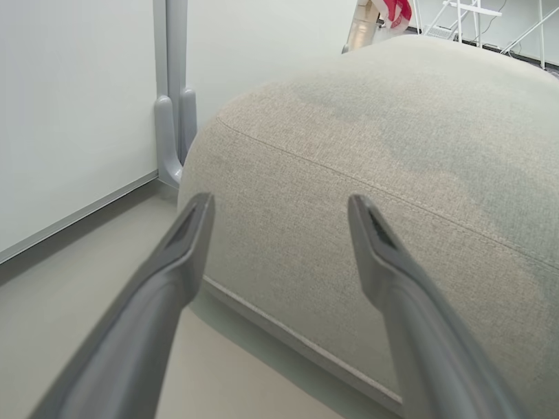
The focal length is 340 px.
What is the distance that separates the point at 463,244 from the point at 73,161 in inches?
22.16

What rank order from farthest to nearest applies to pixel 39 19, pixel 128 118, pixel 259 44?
pixel 259 44, pixel 128 118, pixel 39 19

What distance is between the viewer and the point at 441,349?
0.06 meters

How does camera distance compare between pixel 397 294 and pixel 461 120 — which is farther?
pixel 461 120

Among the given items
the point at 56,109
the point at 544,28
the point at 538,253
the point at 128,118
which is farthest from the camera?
the point at 544,28

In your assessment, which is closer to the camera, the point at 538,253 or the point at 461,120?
the point at 538,253

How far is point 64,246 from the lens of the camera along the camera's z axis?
1.988ft

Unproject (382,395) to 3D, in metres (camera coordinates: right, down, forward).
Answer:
(0.123, 0.222, 0.410)

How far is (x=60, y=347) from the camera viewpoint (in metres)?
0.47

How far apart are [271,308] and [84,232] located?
0.43 metres

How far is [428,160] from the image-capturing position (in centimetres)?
33.8

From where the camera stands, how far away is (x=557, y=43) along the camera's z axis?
101.39 inches

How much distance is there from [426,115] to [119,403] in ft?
1.41

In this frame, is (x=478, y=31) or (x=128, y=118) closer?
(x=128, y=118)

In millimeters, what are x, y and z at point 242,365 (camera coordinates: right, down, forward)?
(-54, 229, 506)

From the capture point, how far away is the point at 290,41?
98.7 centimetres

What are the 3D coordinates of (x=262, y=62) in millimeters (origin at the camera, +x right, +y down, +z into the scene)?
(-44, -410, 902)

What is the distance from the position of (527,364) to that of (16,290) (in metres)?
0.68

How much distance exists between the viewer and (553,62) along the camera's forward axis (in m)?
2.70

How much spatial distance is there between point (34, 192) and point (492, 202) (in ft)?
1.97

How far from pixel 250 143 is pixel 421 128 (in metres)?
0.19

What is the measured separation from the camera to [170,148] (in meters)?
0.70

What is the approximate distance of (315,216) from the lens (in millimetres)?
340
